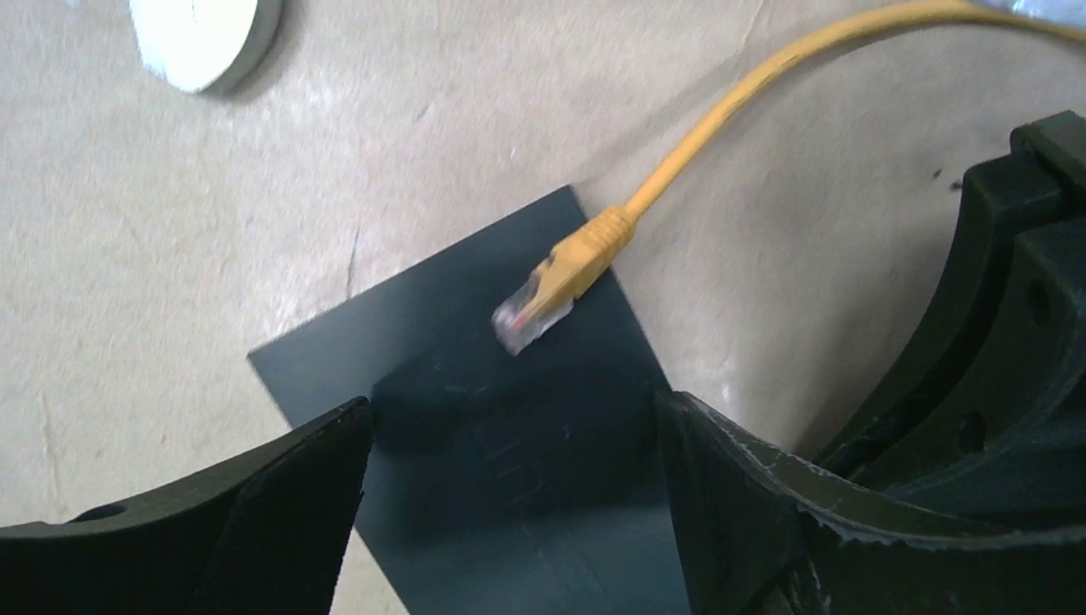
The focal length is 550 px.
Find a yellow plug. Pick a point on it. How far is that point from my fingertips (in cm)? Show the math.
Where the fingertips would meet: at (521, 402), depth: about 14.8 cm
Yellow plug: at (564, 276), depth: about 13.7 cm
Ahead = object depth - fingertip depth = 13.7 - 14.8 = -1.1 cm
Right of the fingertips: about 1.1 cm
Down from the fingertips: about -3.3 cm
Distance = sqrt(ahead^2 + right^2 + down^2) = sqrt((-1.1)^2 + 1.1^2 + (-3.3)^2) = 3.6 cm
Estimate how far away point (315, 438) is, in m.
0.106
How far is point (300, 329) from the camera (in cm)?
14.5
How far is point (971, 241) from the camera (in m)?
0.116
